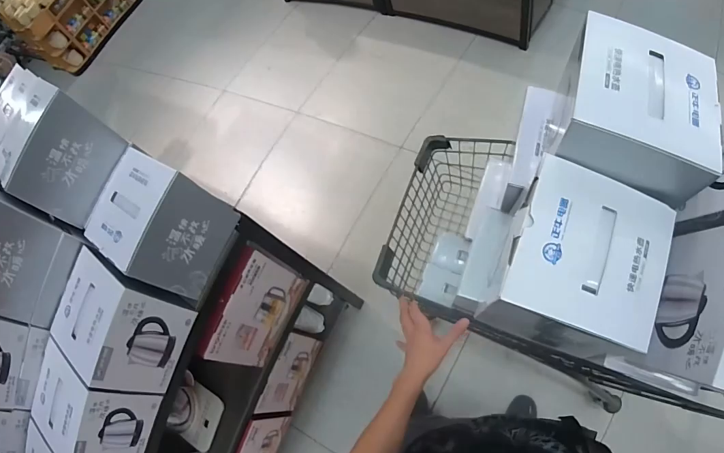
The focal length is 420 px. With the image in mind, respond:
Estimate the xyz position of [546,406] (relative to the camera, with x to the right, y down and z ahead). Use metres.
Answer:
(0.643, 0.642, 1.292)

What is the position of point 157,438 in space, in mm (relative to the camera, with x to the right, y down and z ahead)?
(-496, 446, 790)

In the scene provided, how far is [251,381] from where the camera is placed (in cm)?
109.3

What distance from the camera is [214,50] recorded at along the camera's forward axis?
8.767 ft

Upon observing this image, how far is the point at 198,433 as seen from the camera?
1.08m

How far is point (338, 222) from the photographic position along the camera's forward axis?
1.81m

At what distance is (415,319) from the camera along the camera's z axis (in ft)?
2.14

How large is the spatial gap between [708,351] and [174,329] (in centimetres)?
83.3

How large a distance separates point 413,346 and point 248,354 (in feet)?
1.86

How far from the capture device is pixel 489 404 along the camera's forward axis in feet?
4.21

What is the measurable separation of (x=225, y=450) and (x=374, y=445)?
2.726 feet

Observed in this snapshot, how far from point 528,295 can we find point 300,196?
1.62 metres

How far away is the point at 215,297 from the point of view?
84.8 cm

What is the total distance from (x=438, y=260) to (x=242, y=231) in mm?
412

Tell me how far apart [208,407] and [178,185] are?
73.6 centimetres

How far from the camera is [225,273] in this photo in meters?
0.85

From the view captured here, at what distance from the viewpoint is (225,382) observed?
1075 mm

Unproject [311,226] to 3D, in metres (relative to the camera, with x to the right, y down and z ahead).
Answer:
(-0.222, -0.003, 1.833)
